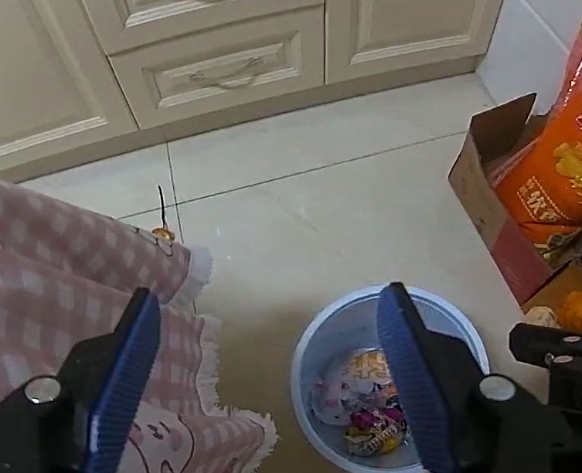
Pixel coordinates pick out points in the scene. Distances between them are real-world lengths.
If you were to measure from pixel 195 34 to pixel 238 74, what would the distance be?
0.462 feet

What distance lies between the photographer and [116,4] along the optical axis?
657mm

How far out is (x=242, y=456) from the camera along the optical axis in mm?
313

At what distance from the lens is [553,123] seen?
2.251 feet

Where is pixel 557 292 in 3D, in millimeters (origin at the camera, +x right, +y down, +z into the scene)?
(424, 100, 673)

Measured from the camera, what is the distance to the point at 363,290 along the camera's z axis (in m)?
0.59

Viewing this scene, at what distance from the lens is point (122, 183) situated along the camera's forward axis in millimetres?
988

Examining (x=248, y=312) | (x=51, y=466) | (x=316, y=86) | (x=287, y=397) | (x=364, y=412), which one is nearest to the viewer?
(x=51, y=466)

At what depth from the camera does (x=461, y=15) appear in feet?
2.88

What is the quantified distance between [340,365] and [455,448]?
0.71 m

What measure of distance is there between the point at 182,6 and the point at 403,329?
741 millimetres

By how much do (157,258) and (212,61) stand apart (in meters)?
0.56

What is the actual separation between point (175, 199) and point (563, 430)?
94.7cm

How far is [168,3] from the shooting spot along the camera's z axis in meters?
0.69

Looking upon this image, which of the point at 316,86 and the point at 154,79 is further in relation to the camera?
the point at 316,86

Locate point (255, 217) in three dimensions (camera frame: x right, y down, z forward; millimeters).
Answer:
(-70, -37, 942)

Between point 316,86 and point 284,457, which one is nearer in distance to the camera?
point 284,457

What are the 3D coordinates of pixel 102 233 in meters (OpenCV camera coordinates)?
(-0.136, 0.000, 0.328)

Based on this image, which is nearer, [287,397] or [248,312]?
[287,397]

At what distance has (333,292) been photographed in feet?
2.86

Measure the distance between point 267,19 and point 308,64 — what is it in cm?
15.6

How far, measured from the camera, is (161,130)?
97.7 cm

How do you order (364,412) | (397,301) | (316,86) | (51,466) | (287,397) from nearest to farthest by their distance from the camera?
(51,466), (397,301), (364,412), (287,397), (316,86)
